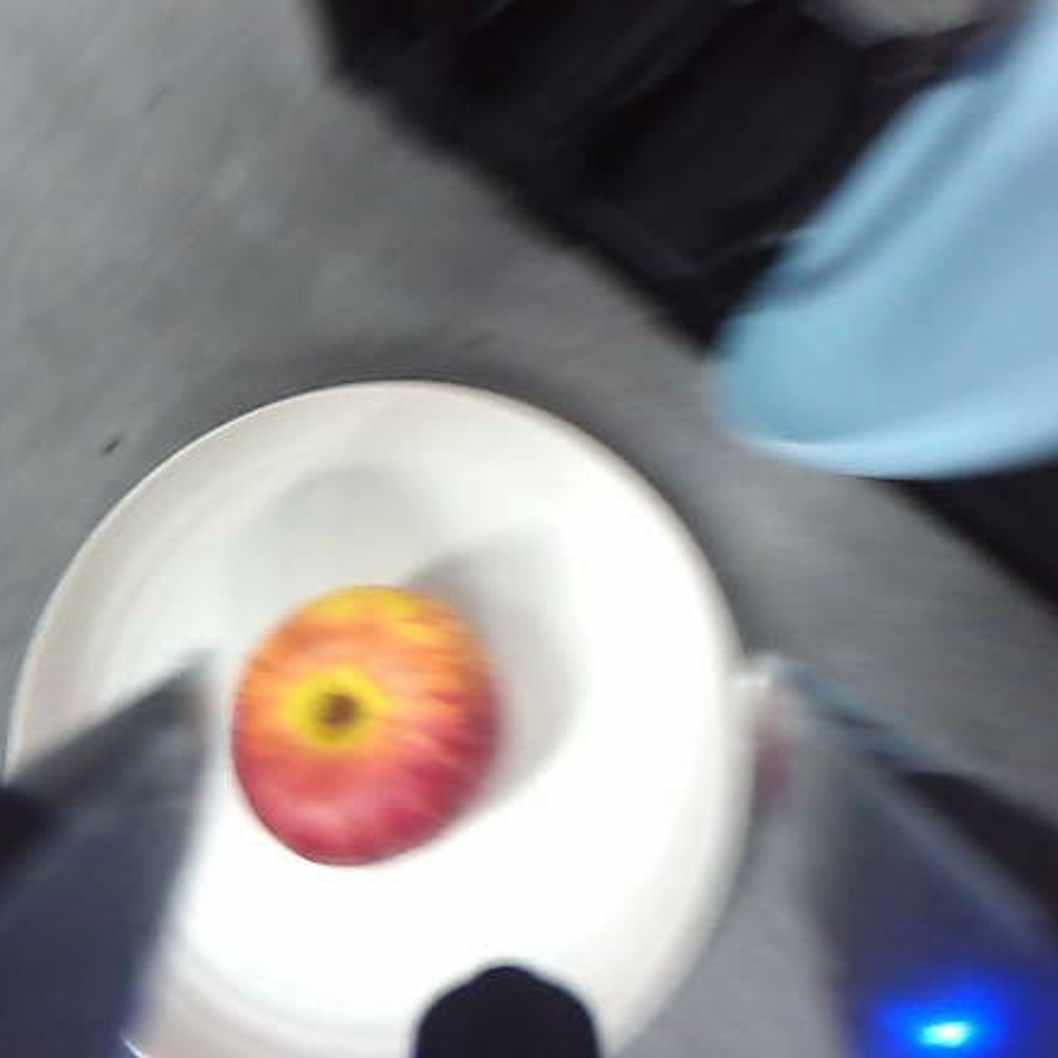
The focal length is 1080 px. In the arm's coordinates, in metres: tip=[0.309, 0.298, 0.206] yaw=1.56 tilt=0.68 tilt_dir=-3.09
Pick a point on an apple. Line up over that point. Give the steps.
Apple: at (365, 709)
Going straight down, the gripper lands at: (517, 767)
Offset right in the image ≈ -0.035 m
Offset up in the image ≈ 0.011 m
Image right, in the arm's axes = (cos(yaw), sin(yaw)) = (cos(1.56), sin(1.56)) = (0.011, 1.000)
Image up, in the arm's axes = (-sin(yaw), cos(yaw)) = (-1.000, 0.011)
Move = offset right × image right + offset up × image up = -0.035 × (0.011, 1.000) + 0.011 × (-1.000, 0.011) = (-0.011, -0.035) m
Goal = tip + move = (0.309, 0.298) + (-0.011, -0.035) = (0.298, 0.263) m
Length of the move = √((-0.011)² + (-0.035)²) = 0.037 m
Lined up already (within 0.02 m)? 0.037 ≥ 0.02, so no
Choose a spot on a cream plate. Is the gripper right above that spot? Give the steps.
Cream plate: at (591, 859)
Going straight down, the gripper lands at: (517, 767)
Offset right in the image ≈ 0.021 m
Offset up in the image ≈ -0.025 m
Image right, in the arm's axes = (cos(yaw), sin(yaw)) = (cos(1.56), sin(1.56)) = (0.011, 1.000)
Image up, in the arm's axes = (-sin(yaw), cos(yaw)) = (-1.000, 0.011)
Move = offset right × image right + offset up × image up = 0.021 × (0.011, 1.000) + (-0.025) × (-1.000, 0.011) = (0.025, 0.021) m
Goal = tip + move = (0.309, 0.298) + (0.025, 0.021) = (0.334, 0.319) m
Length of the move = √(0.025² + 0.021²) = 0.033 m
Lined up (within 0.02 m)? 0.033 ≥ 0.02, so no
